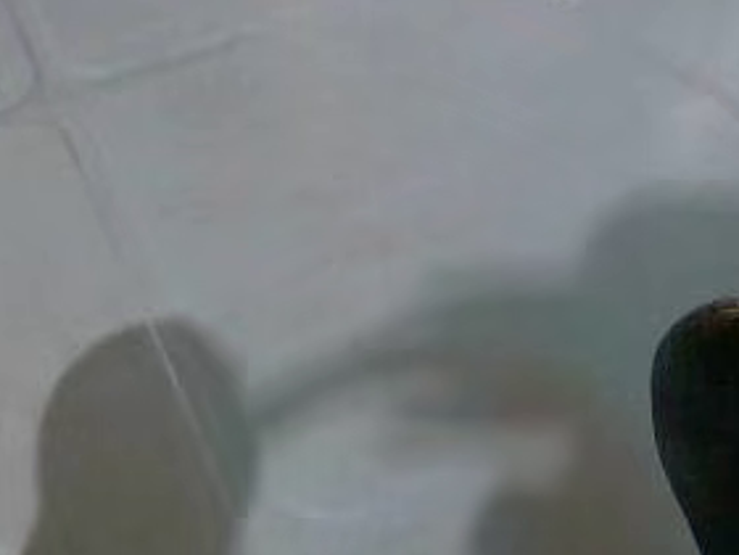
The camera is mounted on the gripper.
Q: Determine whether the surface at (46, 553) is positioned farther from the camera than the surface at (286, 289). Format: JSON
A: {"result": false}
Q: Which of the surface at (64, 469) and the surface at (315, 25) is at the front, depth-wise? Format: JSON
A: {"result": "surface at (64, 469)"}
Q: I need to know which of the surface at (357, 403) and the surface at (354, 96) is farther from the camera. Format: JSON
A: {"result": "surface at (354, 96)"}
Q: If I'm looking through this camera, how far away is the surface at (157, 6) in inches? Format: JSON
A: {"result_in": 8.8}
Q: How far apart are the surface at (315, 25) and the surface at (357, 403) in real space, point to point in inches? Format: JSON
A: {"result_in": 4.0}
